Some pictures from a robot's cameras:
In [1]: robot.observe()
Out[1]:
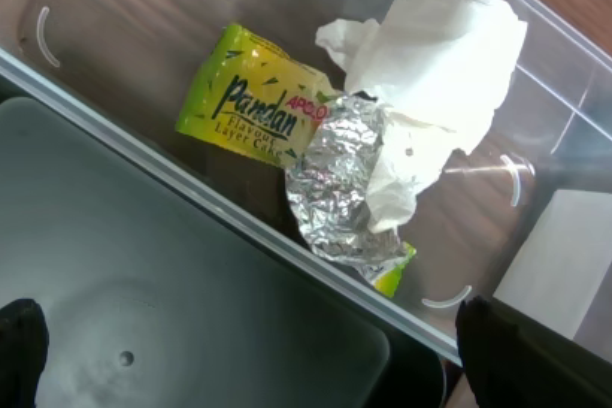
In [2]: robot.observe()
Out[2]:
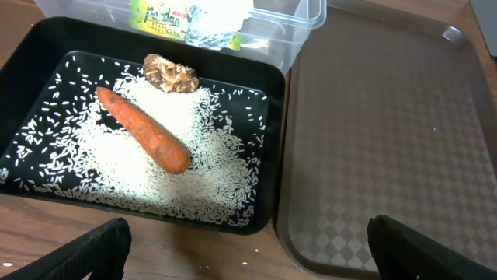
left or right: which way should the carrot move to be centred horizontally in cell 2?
right

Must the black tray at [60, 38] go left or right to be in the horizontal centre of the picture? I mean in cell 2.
right

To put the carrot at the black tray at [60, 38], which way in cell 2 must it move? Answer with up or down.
up

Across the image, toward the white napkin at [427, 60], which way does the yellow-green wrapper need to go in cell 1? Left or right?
right

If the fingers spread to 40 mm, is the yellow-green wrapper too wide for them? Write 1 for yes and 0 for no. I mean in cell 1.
1

